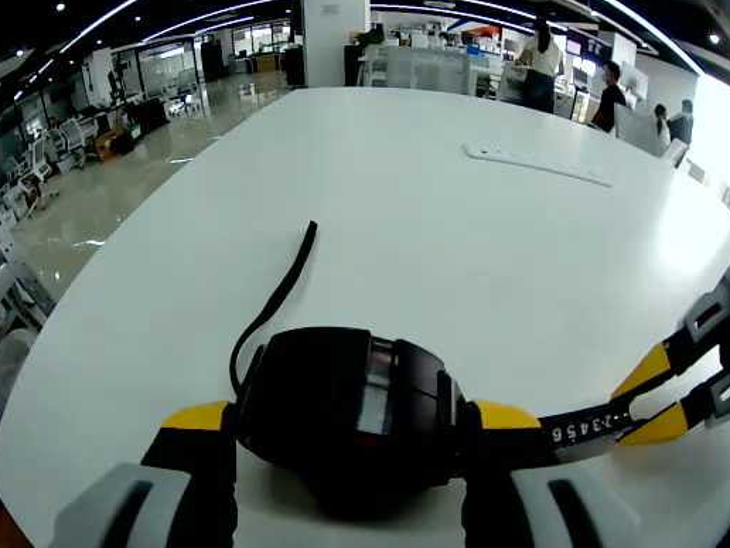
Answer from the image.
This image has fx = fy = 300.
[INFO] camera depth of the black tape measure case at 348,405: 0.076 meters
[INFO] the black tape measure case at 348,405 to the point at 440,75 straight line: 1.690 meters
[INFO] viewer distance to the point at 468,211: 0.296 meters
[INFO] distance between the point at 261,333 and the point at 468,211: 0.233 meters
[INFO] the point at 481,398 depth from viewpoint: 0.156 meters
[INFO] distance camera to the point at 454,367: 0.172 meters
